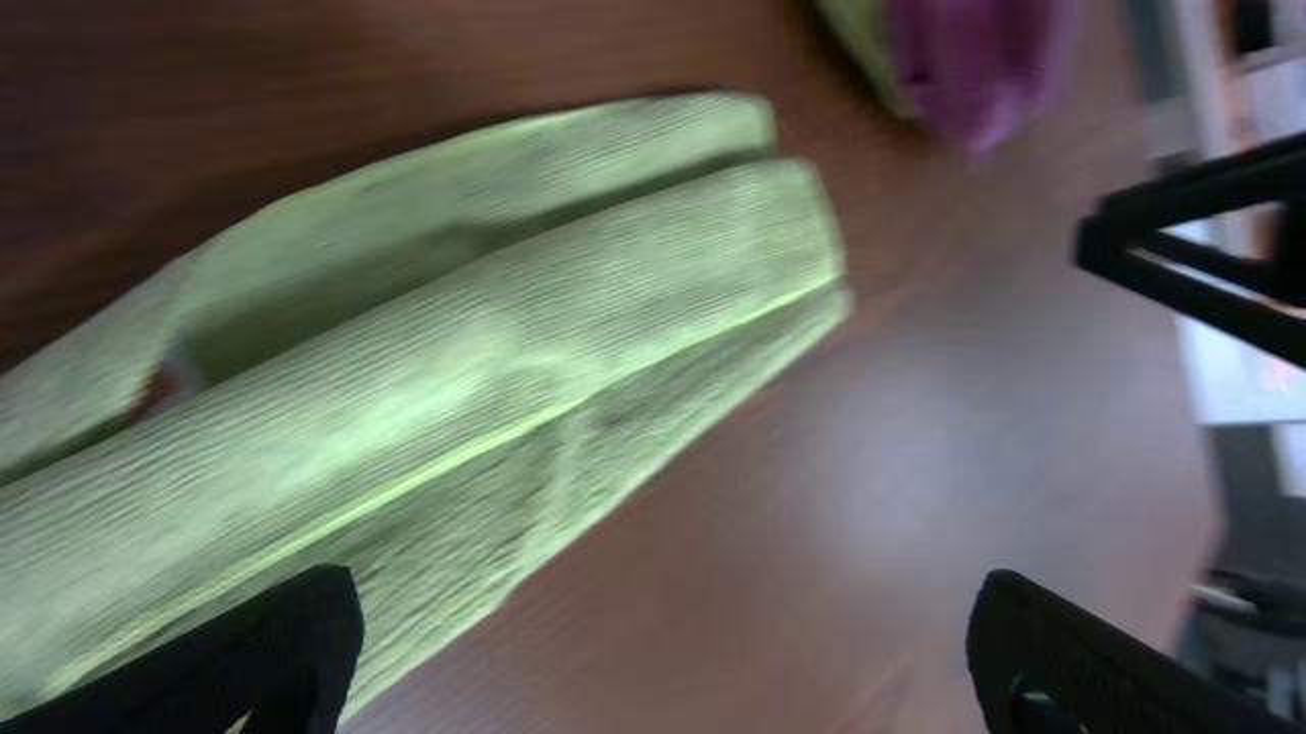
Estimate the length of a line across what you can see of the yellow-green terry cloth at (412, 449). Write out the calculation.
True size: about 12.6 cm
Edges: (254, 215), (509, 592)
Size in pixels = sqrt((509 - 254)^2 + (592 - 215)^2) = 455 px
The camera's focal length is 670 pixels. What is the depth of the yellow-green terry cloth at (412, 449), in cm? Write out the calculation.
Distance = focal length * true size / size in pixels = 670 * 12.6 / 455 = 18.6 cm
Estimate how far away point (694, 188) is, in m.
0.26
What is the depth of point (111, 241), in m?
0.16
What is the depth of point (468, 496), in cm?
19.7
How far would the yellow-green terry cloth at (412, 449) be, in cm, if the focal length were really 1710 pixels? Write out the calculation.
Distance = focal length * true size / size in pixels = 1710 * 12.6 / 455 = 47.4 cm
